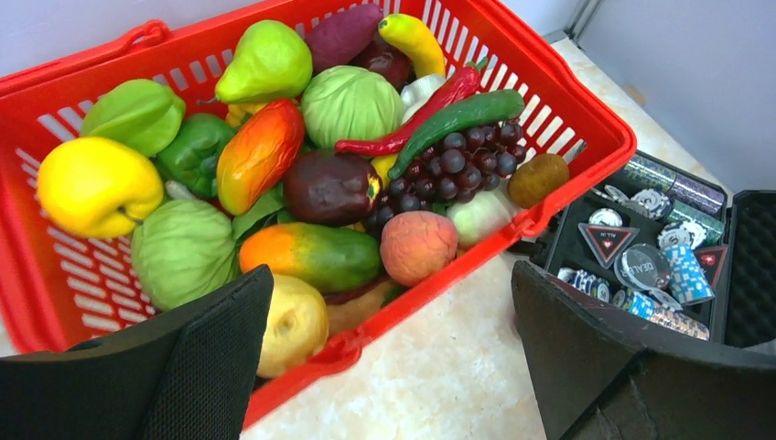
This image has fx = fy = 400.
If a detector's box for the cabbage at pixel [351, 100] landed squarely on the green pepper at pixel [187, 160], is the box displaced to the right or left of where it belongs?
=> left
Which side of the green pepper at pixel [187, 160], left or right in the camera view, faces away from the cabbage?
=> left
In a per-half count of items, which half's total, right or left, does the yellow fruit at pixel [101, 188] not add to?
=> right
